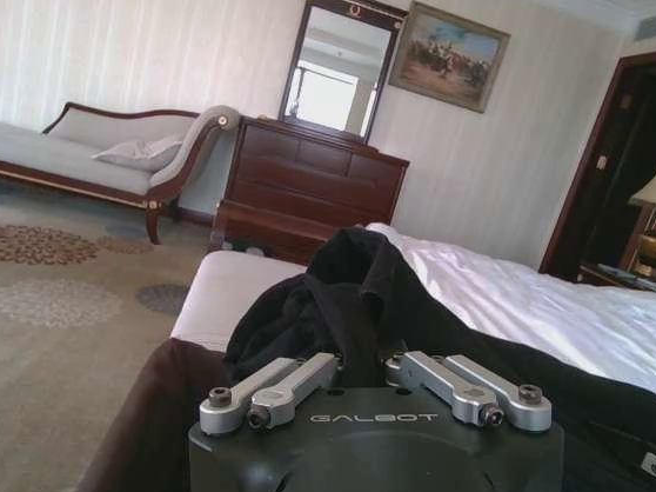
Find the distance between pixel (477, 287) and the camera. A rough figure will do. 126 centimeters
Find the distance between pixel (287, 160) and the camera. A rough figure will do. 305 centimeters
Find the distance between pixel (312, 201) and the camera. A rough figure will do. 313 centimeters
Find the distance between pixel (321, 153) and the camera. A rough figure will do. 306 centimeters
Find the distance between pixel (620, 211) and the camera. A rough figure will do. 370 centimeters
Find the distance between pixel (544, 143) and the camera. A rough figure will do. 375 centimeters
